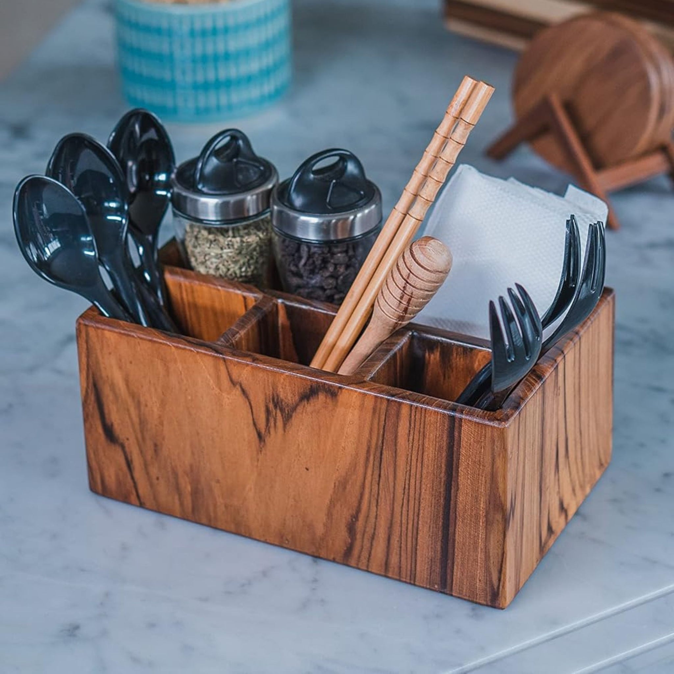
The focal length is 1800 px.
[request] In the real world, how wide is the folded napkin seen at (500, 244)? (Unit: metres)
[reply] 0.104 m
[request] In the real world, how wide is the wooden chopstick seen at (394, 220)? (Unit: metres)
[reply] 0.007 m
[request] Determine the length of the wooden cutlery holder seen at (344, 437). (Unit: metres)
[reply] 0.246 m
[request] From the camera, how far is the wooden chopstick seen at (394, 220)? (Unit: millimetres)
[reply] 856 mm
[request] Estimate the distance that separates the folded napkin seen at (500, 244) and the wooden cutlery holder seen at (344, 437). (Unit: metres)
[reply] 0.138 m
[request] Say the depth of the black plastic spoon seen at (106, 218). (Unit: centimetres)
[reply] 90.6 cm
